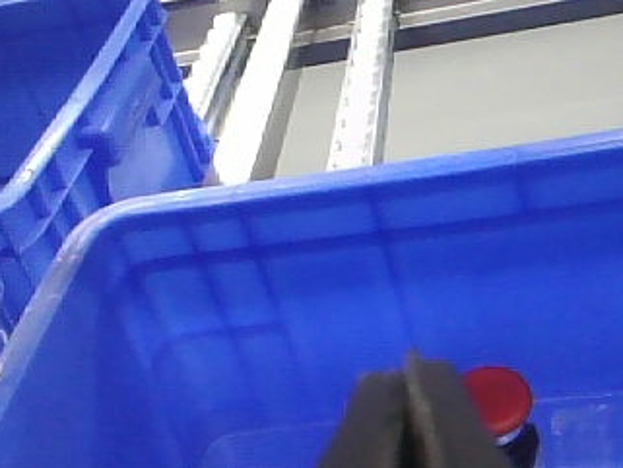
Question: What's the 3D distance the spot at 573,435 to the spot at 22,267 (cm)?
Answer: 30.1 centimetres

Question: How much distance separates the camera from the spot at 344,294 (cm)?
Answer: 48.6 centimetres

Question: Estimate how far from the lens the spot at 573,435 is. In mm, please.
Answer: 496 millimetres

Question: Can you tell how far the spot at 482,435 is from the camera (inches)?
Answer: 3.7 inches

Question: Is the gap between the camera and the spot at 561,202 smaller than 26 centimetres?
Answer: No

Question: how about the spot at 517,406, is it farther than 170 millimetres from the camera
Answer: Yes

